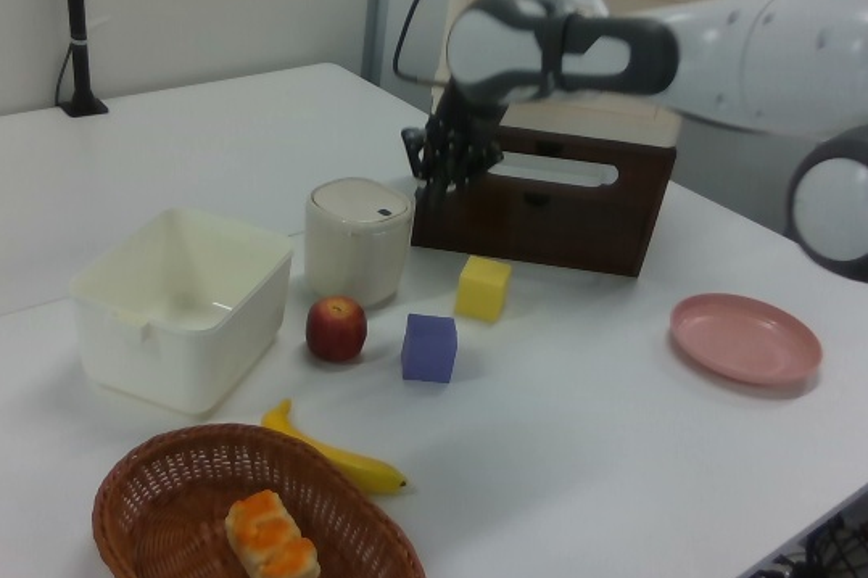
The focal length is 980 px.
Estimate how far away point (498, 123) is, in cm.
111.2
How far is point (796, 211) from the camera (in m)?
0.67
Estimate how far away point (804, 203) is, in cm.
65.6
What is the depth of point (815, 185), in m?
0.65
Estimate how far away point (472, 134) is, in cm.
110.9
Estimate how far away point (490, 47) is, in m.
0.90
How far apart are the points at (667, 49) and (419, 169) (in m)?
0.43
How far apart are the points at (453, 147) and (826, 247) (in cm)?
55.1
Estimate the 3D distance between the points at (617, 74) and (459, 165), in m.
0.38
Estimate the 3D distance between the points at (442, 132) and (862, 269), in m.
0.57
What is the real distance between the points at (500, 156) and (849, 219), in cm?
57.8
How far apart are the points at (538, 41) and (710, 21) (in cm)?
15.0
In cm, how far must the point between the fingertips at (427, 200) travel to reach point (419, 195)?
2.2
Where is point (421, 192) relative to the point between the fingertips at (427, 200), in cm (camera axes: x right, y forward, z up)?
-1.0, -2.1, 0.8
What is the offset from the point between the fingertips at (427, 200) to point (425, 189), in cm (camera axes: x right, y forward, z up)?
-0.4, -3.0, 1.1
